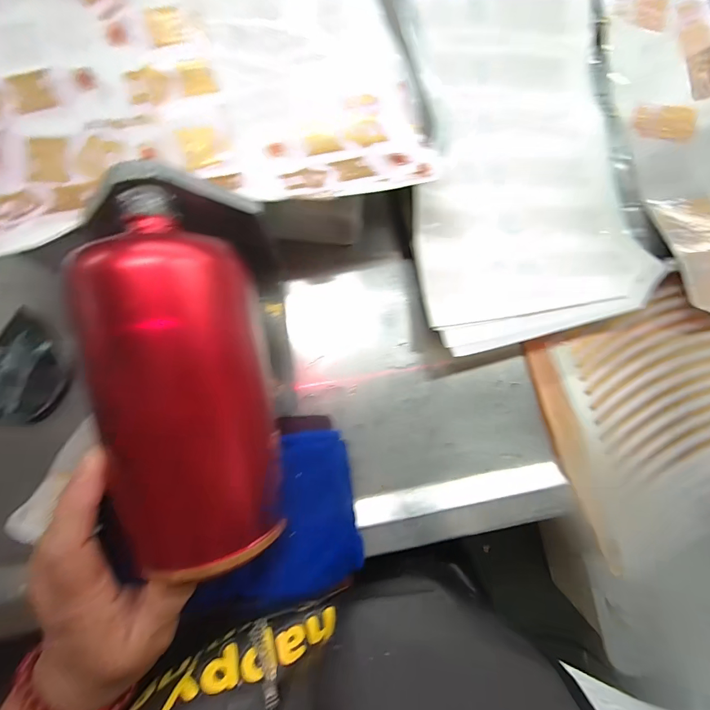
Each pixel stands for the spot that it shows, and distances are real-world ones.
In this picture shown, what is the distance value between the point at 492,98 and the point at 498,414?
28.5cm

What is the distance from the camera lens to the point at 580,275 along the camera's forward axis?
12.39 inches

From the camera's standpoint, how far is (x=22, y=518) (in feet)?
0.67

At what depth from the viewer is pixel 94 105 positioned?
0.967 feet

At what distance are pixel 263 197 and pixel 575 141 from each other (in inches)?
11.99

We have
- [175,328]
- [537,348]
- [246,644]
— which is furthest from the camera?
[537,348]

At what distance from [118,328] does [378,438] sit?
0.20 m

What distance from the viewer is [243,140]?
0.30 m

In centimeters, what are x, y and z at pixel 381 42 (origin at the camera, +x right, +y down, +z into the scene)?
(2.4, -24.3, 31.3)

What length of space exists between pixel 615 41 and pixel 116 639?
1.971ft

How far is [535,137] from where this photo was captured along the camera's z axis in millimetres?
356

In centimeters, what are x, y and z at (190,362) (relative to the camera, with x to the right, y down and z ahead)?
(-8.0, 0.4, 20.3)

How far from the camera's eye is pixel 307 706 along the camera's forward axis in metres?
0.18

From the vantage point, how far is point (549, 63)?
1.175 ft

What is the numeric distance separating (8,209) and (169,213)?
13.6 cm

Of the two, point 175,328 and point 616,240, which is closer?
point 175,328

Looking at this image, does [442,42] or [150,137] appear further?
[442,42]

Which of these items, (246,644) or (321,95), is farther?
(321,95)

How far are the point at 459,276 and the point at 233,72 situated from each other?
227mm

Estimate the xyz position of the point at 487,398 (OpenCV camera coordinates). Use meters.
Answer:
(0.115, 0.037, 0.323)

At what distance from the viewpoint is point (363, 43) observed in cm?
31.4

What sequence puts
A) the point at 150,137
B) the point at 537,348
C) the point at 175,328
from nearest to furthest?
1. the point at 175,328
2. the point at 150,137
3. the point at 537,348

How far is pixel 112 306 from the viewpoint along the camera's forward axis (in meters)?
0.18
